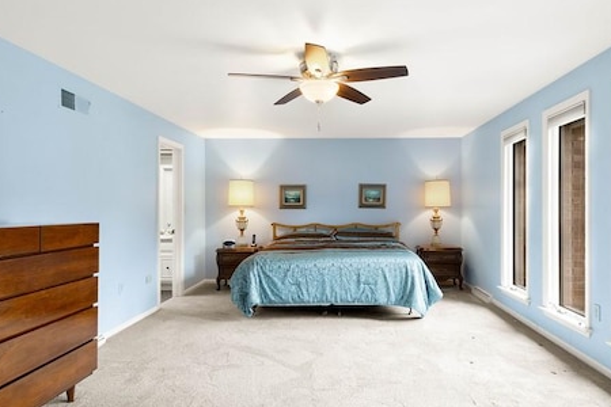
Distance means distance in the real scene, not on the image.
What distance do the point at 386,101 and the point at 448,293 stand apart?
2895 mm

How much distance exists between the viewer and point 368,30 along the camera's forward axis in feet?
8.69

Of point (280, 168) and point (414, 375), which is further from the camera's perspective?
point (280, 168)

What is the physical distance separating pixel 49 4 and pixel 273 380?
2.65 m

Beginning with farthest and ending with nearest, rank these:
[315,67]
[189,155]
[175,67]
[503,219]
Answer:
[189,155] > [503,219] > [175,67] > [315,67]

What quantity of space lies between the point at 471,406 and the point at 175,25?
2910mm

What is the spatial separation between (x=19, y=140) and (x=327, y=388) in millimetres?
2671

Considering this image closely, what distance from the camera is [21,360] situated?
2.34 metres

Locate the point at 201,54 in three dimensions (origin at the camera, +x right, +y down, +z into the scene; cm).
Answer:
(-74, -108, 317)

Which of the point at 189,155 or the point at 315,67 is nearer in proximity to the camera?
the point at 315,67

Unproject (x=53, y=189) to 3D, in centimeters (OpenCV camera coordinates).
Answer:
(-189, -11, 342)

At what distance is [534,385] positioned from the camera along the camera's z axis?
2762 mm

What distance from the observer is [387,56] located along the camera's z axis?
3.08 m

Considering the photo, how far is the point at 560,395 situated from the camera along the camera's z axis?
2.61m

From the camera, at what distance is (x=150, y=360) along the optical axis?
3513 millimetres

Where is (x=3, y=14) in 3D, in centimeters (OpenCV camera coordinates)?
(-171, -108, 258)

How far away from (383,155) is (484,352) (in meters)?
3.84

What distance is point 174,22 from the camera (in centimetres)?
264

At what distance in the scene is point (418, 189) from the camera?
6690mm

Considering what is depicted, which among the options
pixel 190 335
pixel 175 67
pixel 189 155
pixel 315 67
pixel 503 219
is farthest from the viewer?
pixel 189 155

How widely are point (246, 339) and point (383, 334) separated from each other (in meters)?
1.27

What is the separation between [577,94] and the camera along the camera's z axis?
3233 millimetres

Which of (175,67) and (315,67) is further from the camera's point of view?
(175,67)
